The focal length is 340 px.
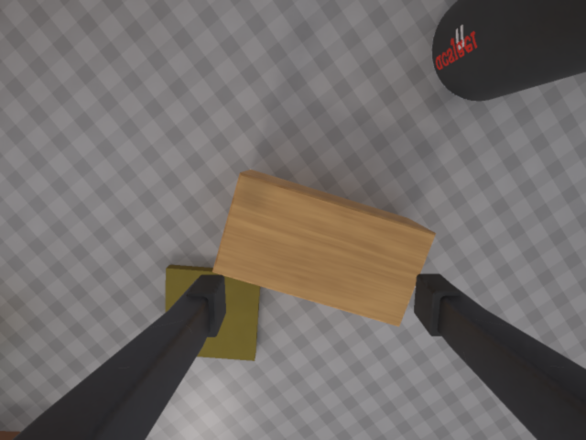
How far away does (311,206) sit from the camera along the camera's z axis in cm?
15.6

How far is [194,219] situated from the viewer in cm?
19.9

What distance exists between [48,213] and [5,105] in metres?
0.062

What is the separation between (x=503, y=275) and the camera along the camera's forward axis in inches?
8.04

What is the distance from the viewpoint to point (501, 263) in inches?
7.99

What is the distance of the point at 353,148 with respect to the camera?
191 mm

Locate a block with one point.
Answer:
[321, 247]

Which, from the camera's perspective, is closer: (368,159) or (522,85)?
(522,85)

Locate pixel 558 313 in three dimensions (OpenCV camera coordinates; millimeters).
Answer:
(162, 57, 209)

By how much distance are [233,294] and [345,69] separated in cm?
14.0

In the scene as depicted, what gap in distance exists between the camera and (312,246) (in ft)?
0.521

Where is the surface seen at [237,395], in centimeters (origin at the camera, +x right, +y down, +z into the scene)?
(-3.6, 11.3, 22.0)

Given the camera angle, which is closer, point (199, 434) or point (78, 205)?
point (78, 205)

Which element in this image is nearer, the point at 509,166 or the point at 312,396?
the point at 509,166

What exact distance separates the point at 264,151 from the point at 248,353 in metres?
0.120

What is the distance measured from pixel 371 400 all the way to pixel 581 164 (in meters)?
0.187

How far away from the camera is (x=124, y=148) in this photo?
0.192 meters

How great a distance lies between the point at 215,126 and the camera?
0.189 meters

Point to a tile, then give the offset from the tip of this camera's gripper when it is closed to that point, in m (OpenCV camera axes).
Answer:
(237, 317), offset (-0.043, 0.030, 0.073)
